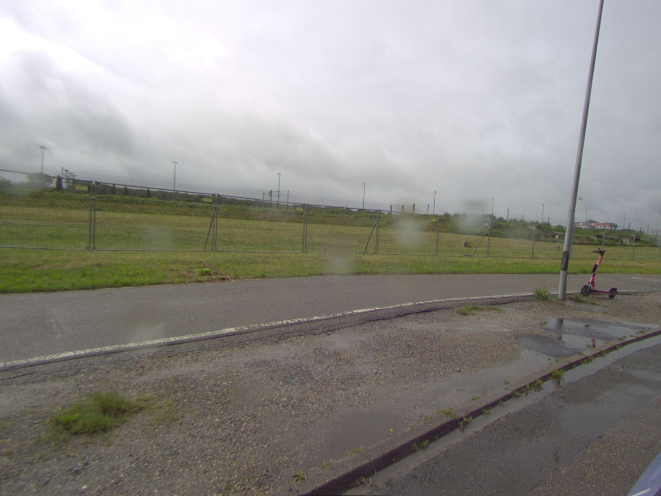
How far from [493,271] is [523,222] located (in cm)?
1055

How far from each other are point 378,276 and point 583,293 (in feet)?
16.4

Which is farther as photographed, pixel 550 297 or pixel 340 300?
pixel 550 297

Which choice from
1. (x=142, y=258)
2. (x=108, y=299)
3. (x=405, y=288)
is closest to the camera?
(x=108, y=299)

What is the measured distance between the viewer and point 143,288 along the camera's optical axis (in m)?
6.92

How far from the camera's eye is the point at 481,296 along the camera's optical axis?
28.0 feet

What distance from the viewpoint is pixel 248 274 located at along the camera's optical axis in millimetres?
8680

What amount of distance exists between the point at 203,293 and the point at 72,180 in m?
7.12

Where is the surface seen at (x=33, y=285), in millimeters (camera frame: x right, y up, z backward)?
(-4383, -537, -6296)

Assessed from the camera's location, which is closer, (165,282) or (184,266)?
(165,282)

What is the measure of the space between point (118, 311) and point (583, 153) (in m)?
10.2

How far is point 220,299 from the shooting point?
6.35m

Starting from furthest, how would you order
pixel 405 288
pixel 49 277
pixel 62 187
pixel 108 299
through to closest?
pixel 62 187, pixel 405 288, pixel 49 277, pixel 108 299

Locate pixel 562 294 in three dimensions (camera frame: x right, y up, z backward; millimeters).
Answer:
(5654, -1094, -9731)

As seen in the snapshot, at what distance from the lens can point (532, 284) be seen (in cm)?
1078

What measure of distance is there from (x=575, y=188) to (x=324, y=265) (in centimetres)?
638

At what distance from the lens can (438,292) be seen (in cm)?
856

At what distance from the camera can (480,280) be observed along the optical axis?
10.8 m

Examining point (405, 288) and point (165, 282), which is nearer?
point (165, 282)

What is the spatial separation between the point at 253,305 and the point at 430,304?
3.17 metres

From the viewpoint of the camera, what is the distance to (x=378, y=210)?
57.6 feet

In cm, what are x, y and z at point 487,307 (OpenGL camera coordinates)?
(304, -111, -780)

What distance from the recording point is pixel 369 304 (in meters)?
6.95
